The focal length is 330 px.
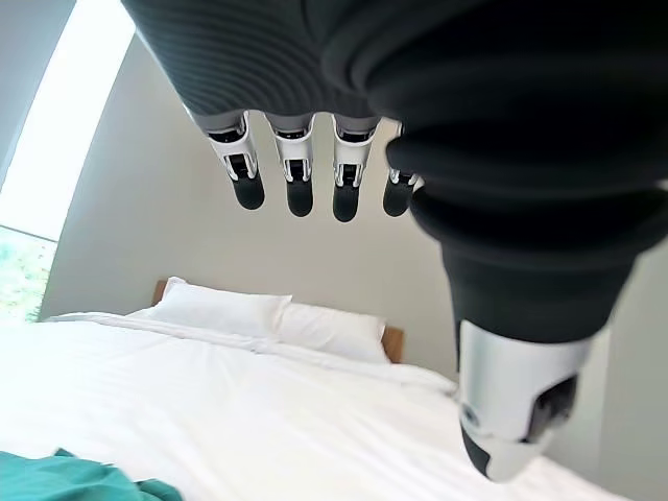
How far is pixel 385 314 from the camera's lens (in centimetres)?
133.6

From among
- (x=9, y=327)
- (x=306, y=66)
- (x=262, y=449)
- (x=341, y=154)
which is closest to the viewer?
(x=306, y=66)

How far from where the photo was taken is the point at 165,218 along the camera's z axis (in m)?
1.487

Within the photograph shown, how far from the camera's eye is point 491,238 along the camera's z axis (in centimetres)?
5.1

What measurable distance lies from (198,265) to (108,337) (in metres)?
0.707

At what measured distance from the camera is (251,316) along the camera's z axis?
1.168 metres

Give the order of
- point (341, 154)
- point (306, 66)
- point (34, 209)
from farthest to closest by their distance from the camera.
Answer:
1. point (34, 209)
2. point (341, 154)
3. point (306, 66)

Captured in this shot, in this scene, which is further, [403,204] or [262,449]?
[262,449]

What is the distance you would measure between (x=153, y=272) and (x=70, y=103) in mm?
926

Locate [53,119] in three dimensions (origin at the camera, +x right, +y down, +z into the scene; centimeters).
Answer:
(-138.1, -72.4, 156.4)

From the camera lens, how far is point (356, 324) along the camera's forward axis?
1.235m

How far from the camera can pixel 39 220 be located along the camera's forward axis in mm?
1573

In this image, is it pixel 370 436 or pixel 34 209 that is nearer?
pixel 370 436

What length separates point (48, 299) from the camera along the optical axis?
1.562 metres

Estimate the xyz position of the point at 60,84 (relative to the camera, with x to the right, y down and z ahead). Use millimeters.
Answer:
(-1357, -899, 1567)

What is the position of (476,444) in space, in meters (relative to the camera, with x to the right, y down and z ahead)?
(0.033, 0.042, 0.080)

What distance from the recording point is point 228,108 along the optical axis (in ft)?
0.265

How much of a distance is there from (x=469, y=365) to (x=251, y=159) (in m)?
0.127

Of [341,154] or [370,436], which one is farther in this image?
[370,436]

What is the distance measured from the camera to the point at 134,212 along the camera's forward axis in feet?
4.956

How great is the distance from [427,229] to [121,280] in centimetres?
178.0

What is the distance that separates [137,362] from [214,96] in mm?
764

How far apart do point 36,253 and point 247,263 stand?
106.9 cm
